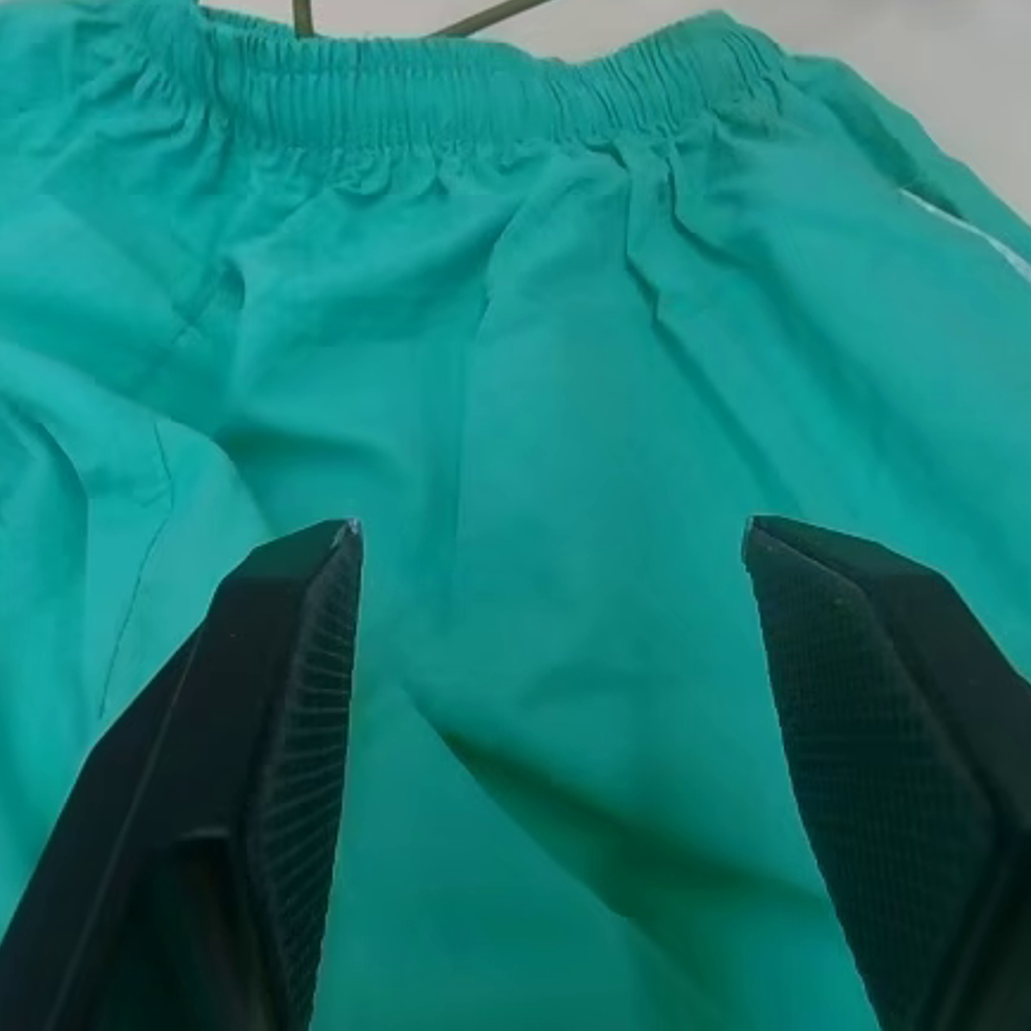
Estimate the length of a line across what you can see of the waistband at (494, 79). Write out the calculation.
True size ≈ 14.8 cm
Edge pixels: (143, 46), (744, 104)
Apparent size = √((744 - 143)² + (104 - 46)²) = 604 px
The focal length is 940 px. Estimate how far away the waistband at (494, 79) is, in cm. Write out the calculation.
Depth = focal length × true size / apparent size = 940 × 14.8 / 604 = 23.0 cm
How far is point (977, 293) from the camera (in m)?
0.19
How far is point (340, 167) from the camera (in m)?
0.23
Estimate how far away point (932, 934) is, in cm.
6.6
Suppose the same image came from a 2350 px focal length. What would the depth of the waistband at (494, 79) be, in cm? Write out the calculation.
Depth = focal length × true size / apparent size = 2350 × 14.8 / 604 = 57.6 cm
